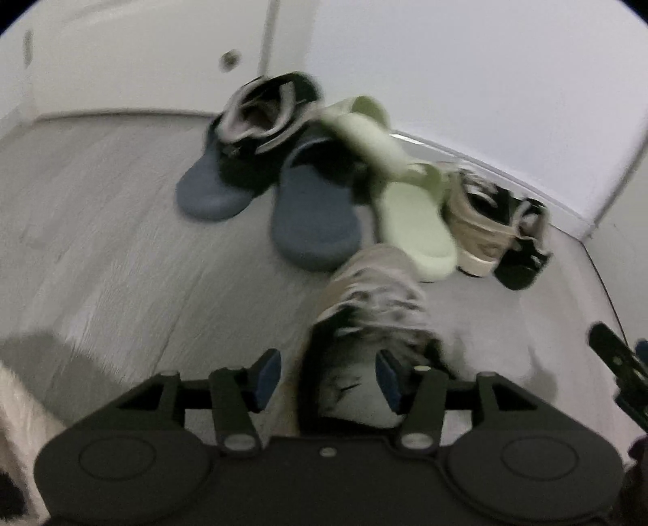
Input: Which is farther from the spot the photo was taken from, the beige laced sneaker near column 373, row 300 or the surface at column 493, row 356? Return JSON.
Output: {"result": "surface at column 493, row 356"}
Input: what depth is the surface at column 444, row 132 at
Report lengths in centimetres. Return JSON.
Output: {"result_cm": 48.7}
Input: From the blue clogs near column 316, row 219, how far is the beige laced sneaker near column 373, row 300 in centimetres? Return JSON.
Output: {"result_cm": 15.6}
